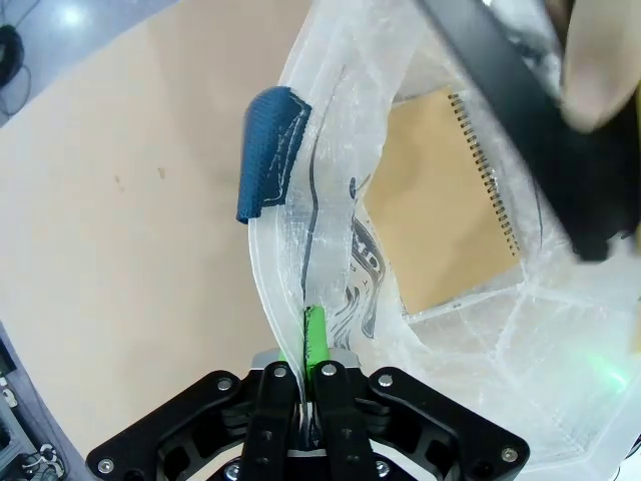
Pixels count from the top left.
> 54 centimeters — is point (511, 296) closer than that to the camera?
Yes
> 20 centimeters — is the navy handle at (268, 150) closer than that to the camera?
Yes
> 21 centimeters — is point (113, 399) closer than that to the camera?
No
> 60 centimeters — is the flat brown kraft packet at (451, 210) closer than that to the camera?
Yes
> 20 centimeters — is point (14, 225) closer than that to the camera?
No
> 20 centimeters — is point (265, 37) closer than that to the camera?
No
